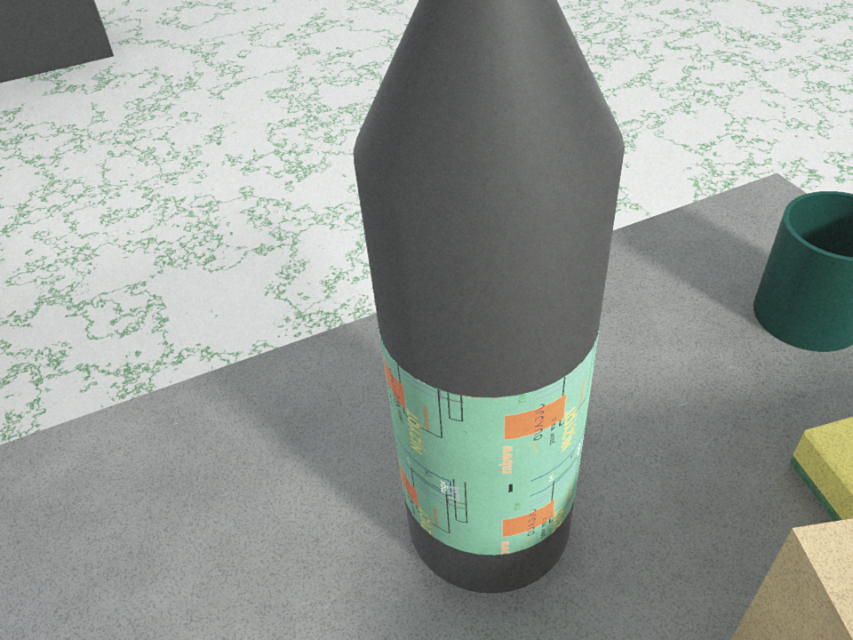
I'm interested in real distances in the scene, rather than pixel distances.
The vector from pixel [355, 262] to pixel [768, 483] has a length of 55 in.
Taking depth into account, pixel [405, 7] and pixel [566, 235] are 111 in apart.
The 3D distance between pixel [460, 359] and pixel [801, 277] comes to 11 in.
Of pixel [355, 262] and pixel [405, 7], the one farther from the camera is pixel [405, 7].
